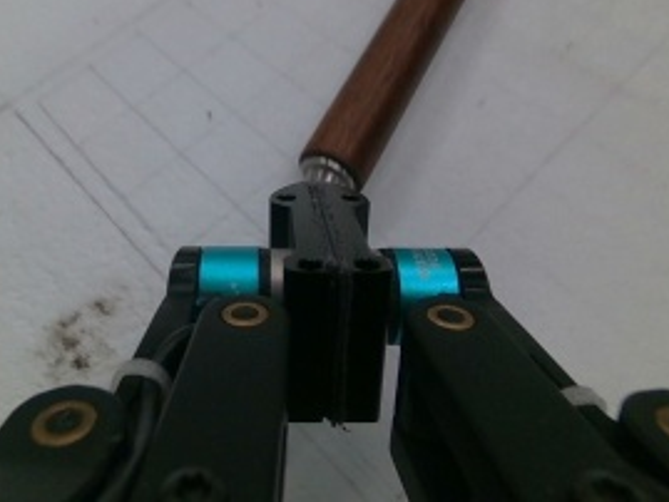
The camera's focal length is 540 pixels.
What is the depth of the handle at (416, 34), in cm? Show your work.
Real span ≈ 1.7 cm
Endpoints: (386, 16), (437, 47)
Apparent span = sqrt((437 - 386)^2 + (47 - 16)^2) = 60 px
Distance from the camera = focal length * real span / apparent span = 540 * 1.7 / 60 = 15.3 cm
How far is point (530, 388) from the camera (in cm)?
5.7
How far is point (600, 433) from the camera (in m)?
0.055
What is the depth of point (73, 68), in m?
0.169
